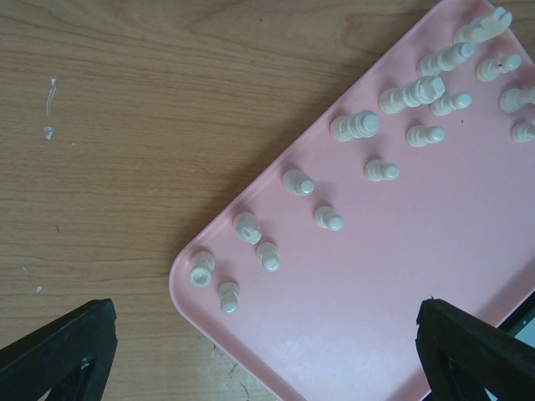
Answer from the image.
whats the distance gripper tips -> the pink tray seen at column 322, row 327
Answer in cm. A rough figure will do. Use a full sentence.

Right now, the pink tray seen at column 322, row 327 is 18 centimeters from the gripper tips.

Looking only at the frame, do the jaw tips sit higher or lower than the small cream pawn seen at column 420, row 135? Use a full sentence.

The jaw tips are lower in the frame.

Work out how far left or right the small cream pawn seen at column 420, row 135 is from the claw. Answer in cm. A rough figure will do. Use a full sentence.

Relative to the jaws, the side-to-side position of the small cream pawn seen at column 420, row 135 is 11 centimeters to the right.

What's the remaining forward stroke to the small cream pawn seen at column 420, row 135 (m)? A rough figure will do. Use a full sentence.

The gripper's remaining advance to be level with the small cream pawn seen at column 420, row 135 is 0.16 meters.

